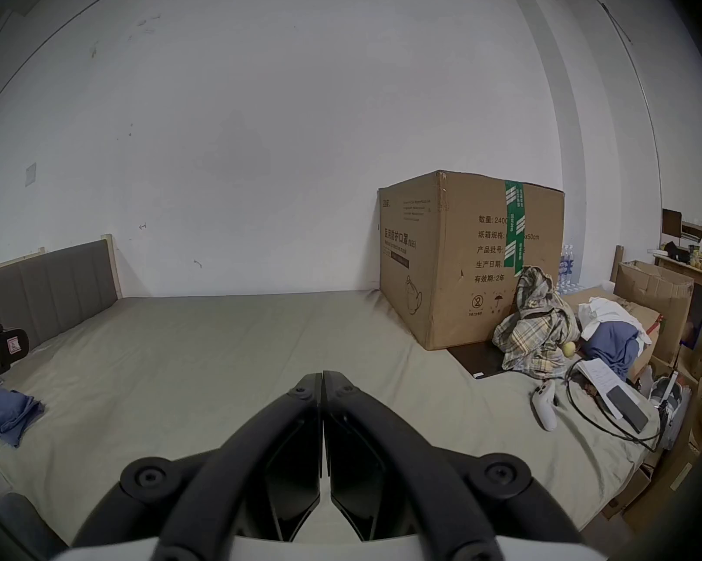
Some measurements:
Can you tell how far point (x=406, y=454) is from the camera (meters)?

0.056

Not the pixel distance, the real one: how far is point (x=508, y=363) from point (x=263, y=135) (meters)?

1.274

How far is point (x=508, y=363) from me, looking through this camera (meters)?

0.544

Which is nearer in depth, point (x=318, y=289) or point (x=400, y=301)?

point (x=400, y=301)

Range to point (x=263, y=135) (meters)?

0.963

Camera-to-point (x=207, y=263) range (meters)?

1.089

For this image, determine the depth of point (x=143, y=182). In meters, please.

0.911

